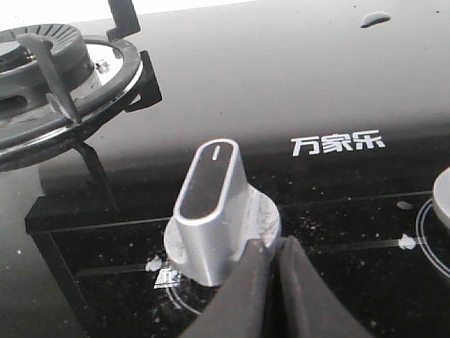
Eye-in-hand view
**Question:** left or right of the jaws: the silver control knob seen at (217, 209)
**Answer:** Left, that's it.

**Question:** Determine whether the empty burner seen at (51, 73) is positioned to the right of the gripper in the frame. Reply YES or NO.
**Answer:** NO

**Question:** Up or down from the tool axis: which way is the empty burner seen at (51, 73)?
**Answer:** You'd move up.

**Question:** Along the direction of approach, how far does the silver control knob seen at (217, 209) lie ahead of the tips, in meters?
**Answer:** Still 0.018 m.

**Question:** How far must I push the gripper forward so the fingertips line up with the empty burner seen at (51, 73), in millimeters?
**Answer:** Approximately 153 mm.

